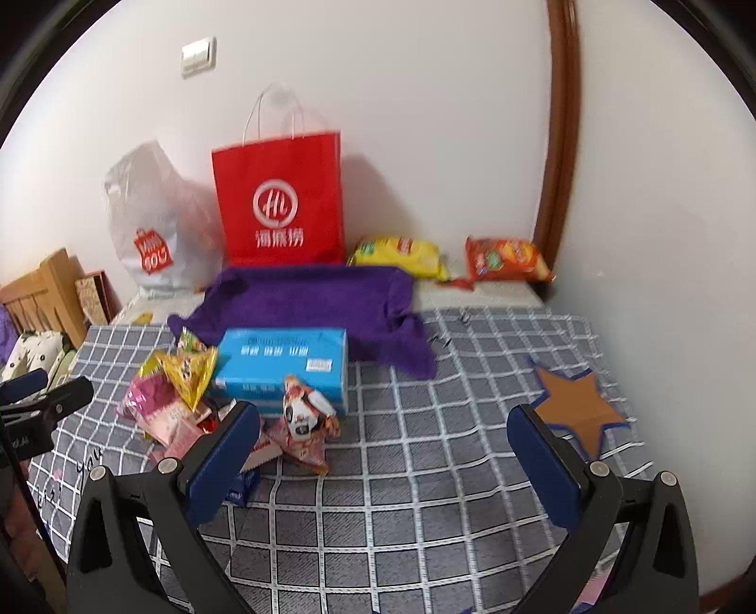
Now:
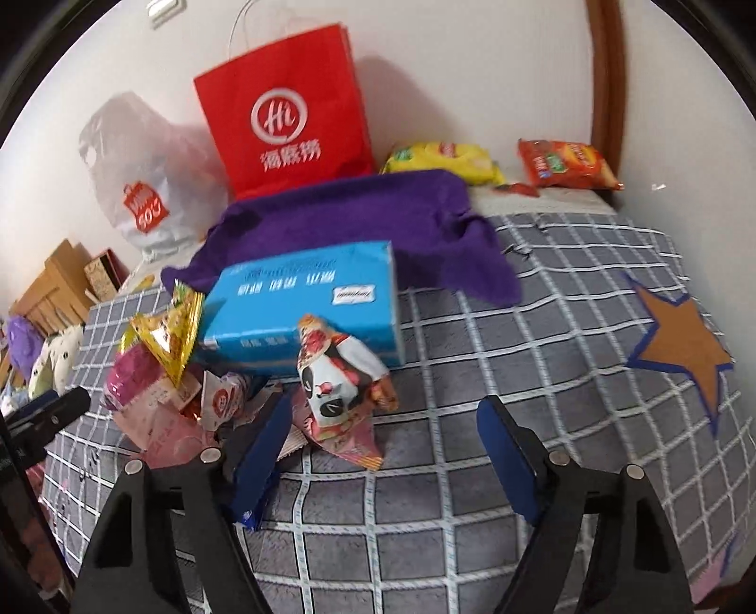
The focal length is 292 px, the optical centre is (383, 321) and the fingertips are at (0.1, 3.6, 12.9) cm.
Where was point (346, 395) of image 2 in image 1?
[310, 424]
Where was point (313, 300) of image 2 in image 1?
[294, 366]
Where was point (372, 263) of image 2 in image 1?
[332, 345]
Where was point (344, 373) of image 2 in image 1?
[310, 410]
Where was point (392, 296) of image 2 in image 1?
[343, 369]
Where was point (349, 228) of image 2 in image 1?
[319, 310]
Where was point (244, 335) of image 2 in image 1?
[245, 381]
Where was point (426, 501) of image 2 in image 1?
[354, 495]
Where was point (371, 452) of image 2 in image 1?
[322, 463]
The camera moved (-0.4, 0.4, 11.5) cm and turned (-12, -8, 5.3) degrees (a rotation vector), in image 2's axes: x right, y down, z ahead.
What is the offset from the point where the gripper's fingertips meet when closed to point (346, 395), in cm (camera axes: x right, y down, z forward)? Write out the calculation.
In image 1: (310, 424)
Lens distortion: too large to triangulate
Depth ≈ 13.7 cm
Right of the camera = (x - centre x) × depth / focal length = (346 - 383) × 13.7 / 292 = -1.7 cm
Down from the camera = (y - centre y) × depth / focal length = (395 - 321) × 13.7 / 292 = 3.5 cm
Offset = (right, down, depth) - fingertips = (-1.7, 3.5, 13.7) - (0.1, 3.6, 12.9) = (-1.8, -0.1, 0.8) cm
Would closing now pinch that exact spot? maybe
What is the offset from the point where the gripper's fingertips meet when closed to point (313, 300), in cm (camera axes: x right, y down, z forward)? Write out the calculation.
In image 1: (294, 366)
Lens distortion: too large to triangulate
Depth ≈ 18.5 cm
Right of the camera = (x - centre x) × depth / focal length = (313 - 383) × 18.5 / 292 = -4.4 cm
Down from the camera = (y - centre y) × depth / focal length = (300 - 321) × 18.5 / 292 = -1.3 cm
Offset = (right, down, depth) - fingertips = (-4.4, -1.3, 18.5) - (0.1, 3.6, 12.9) = (-4.5, -4.9, 5.6) cm
Would closing now pinch that exact spot? no
